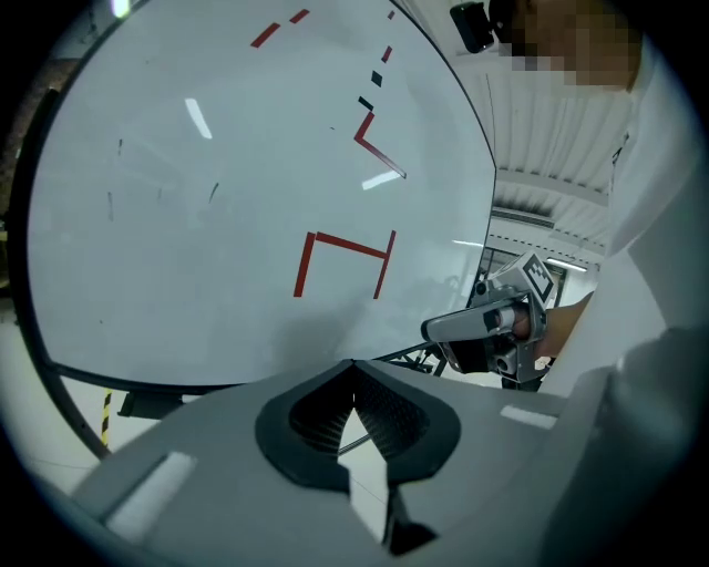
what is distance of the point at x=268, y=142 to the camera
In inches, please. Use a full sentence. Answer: The camera sees the point at x=268, y=142 at a depth of 5.1 in.
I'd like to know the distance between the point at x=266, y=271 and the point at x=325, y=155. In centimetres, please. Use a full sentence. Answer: The distance of the point at x=266, y=271 from the point at x=325, y=155 is about 15.2 cm.
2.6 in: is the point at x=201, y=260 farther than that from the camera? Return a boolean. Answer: true
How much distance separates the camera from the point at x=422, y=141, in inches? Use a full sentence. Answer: From the viewpoint of this photo, the point at x=422, y=141 is 10.2 in away.
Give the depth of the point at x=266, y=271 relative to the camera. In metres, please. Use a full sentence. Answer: The z-distance from the camera to the point at x=266, y=271 is 0.171 m.
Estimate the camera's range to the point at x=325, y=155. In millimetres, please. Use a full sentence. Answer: The estimated depth of the point at x=325, y=155 from the camera is 170 mm.
